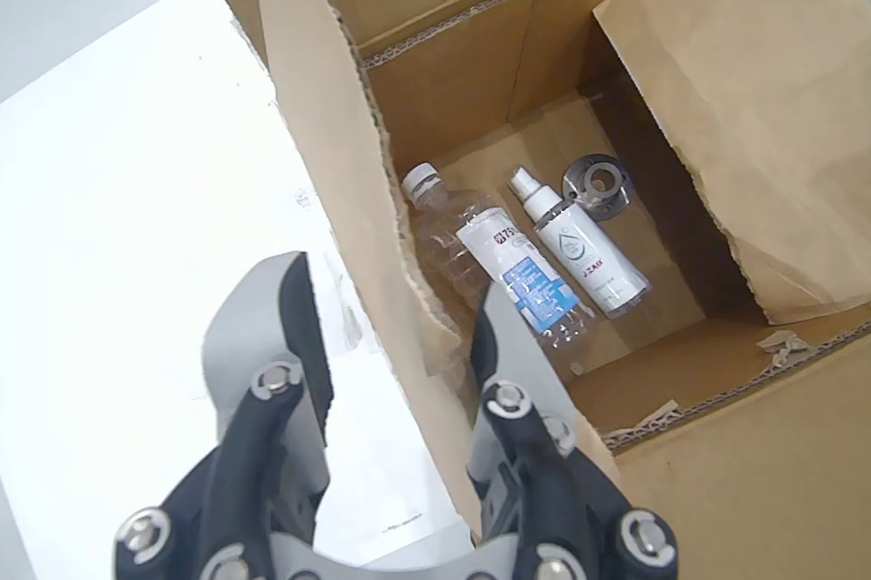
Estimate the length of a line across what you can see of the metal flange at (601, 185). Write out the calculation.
Real size ~ 5.8 cm
Edges: (572, 163), (628, 206)
Size in pixels = sqrt((628 - 572)**2 + (206 - 163)**2) = 71 px
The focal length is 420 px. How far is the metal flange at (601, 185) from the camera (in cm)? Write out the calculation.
Depth = focal length * real size / size in pixels = 420 * 5.8 / 71 = 34.3 cm
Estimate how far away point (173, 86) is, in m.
0.42
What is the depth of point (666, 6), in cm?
24.1
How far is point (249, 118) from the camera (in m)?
0.41
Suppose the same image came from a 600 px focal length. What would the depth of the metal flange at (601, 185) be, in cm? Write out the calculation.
Depth = focal length * real size / size in pixels = 600 * 5.8 / 71 = 49.0 cm
